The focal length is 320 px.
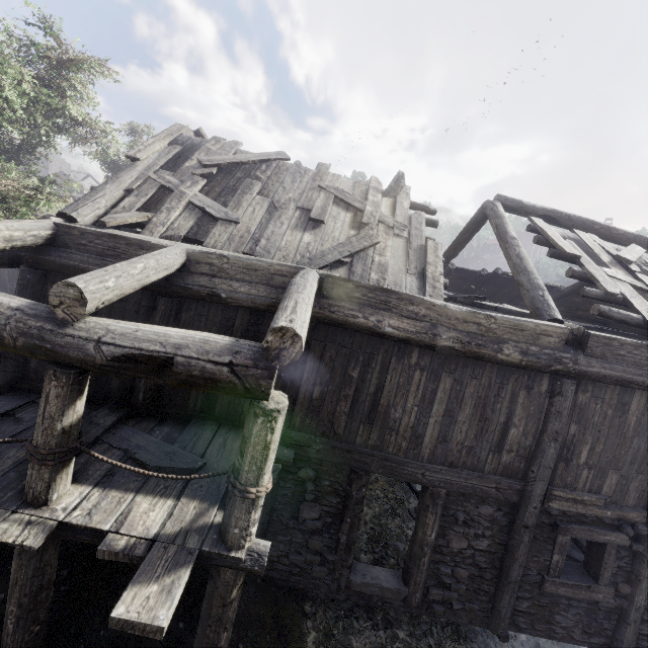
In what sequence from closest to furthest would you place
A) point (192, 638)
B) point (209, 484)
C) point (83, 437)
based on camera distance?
point (83, 437)
point (209, 484)
point (192, 638)

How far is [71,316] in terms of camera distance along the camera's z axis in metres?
3.38

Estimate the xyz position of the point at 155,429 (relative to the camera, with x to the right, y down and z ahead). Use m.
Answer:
(-2.84, 1.78, 5.46)

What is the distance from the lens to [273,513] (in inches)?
242

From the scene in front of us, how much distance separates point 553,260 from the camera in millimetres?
59719

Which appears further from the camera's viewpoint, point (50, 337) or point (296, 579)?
point (296, 579)

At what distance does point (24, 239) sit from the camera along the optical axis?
4902 millimetres

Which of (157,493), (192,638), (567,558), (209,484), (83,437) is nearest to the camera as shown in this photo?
(83,437)

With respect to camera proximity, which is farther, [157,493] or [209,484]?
[209,484]

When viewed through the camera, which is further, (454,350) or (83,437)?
(454,350)

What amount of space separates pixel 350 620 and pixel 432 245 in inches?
322

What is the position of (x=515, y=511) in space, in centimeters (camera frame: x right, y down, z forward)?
(354, 346, 598)

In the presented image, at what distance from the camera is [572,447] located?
230 inches

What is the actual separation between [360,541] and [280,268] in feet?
24.6

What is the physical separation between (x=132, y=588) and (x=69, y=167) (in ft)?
316

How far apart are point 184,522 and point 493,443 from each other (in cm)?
515

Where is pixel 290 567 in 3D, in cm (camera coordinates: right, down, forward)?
(-66, 471, 626)

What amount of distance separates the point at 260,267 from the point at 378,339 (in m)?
2.36

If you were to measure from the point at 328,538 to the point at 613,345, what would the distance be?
617 centimetres

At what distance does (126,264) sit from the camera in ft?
13.5

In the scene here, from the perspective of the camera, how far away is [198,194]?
722 cm

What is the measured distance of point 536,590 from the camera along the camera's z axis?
627 centimetres

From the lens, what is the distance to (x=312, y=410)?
19.0ft
